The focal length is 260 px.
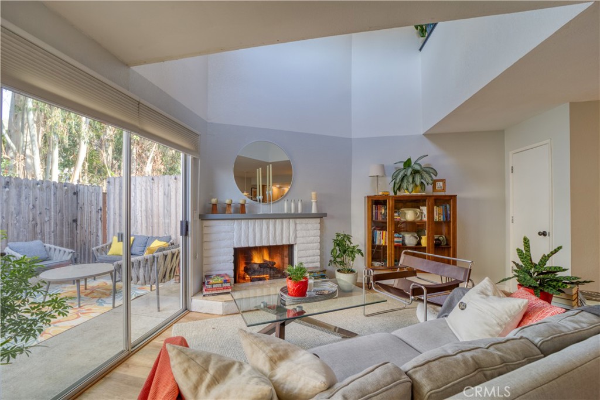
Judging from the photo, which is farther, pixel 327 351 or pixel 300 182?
pixel 300 182

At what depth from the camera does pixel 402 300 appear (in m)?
2.39

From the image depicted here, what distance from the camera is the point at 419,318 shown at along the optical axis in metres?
2.26

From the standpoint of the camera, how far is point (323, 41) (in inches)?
163

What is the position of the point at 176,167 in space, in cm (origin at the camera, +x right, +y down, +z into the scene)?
(-136, -36, 290)

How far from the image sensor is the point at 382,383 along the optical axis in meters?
0.70

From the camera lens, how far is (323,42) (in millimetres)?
4141

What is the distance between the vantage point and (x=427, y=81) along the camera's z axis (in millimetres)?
3793

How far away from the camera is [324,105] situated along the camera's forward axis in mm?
4141

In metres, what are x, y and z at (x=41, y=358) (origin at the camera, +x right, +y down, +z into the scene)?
(-1.53, 0.94, 1.56)

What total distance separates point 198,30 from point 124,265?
183cm

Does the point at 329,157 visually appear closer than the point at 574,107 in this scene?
No

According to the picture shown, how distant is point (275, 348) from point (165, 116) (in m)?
2.31

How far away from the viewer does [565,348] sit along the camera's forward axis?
2.86 ft

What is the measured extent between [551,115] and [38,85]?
4525mm

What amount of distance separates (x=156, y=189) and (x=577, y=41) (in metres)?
3.56

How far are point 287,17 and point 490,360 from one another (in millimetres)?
1820

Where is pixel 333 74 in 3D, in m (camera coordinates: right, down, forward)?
(0.54, -2.00, 4.19)

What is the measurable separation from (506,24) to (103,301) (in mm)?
3952

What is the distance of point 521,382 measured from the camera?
71 cm

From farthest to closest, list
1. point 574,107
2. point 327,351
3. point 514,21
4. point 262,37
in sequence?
point 574,107 > point 514,21 > point 262,37 > point 327,351

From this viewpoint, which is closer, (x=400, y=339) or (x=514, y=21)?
(x=400, y=339)

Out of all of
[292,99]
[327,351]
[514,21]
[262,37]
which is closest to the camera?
[327,351]
